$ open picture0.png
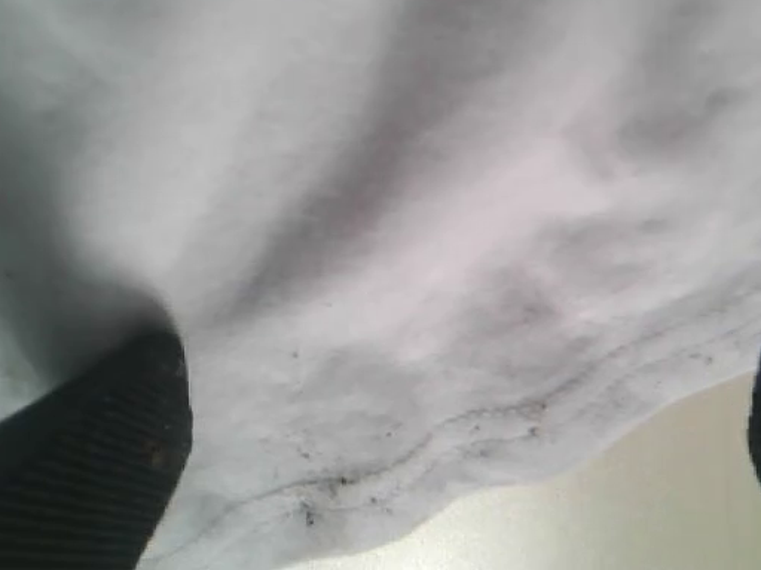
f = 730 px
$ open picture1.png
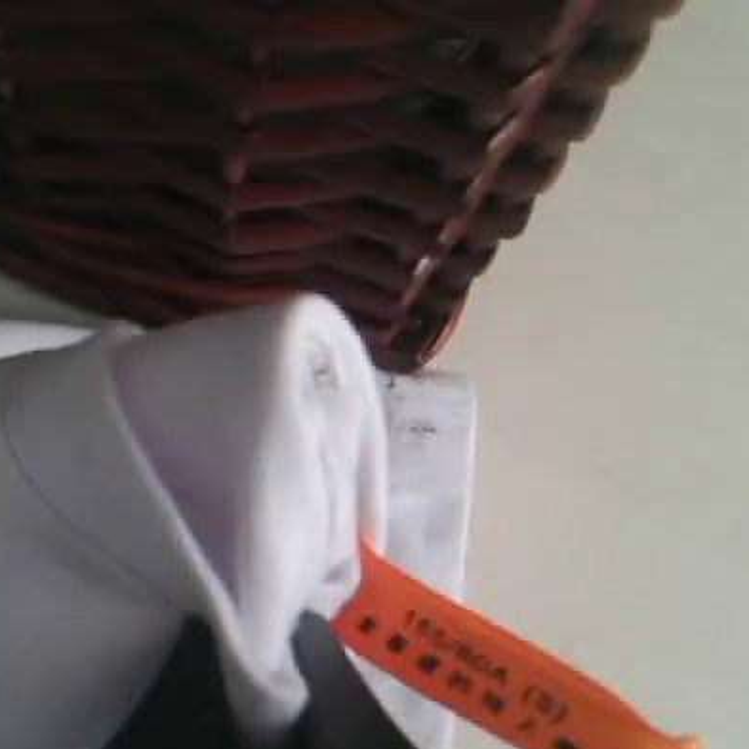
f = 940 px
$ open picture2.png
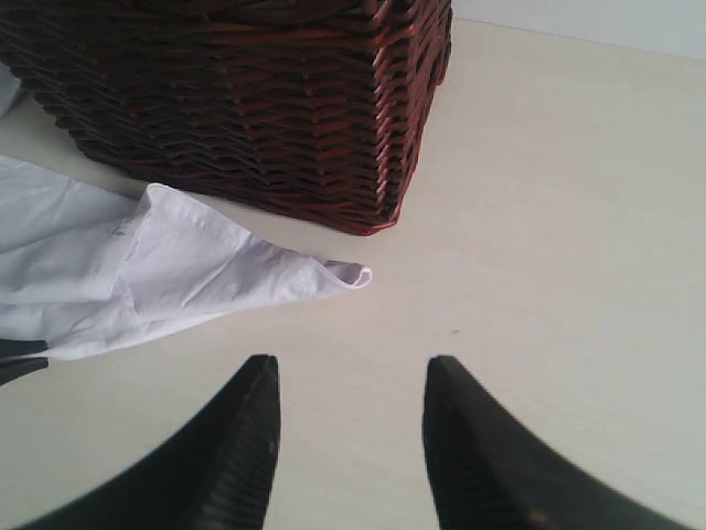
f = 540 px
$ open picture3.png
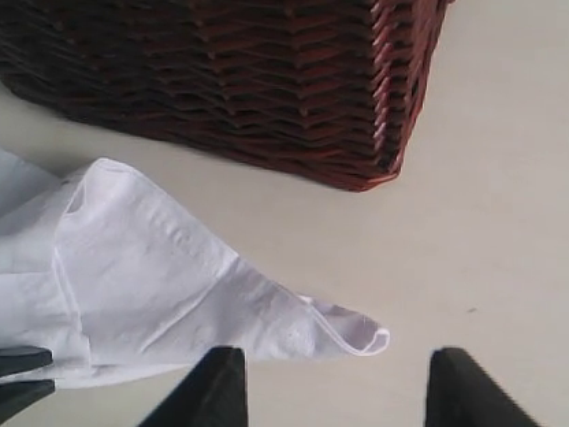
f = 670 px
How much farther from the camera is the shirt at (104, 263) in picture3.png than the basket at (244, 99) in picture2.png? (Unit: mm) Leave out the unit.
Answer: 109
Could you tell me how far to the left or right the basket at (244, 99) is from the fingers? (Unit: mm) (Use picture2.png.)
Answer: left: 60
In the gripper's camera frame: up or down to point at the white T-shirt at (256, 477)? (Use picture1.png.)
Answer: up
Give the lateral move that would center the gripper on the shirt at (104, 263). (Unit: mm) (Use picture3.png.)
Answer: left: 141
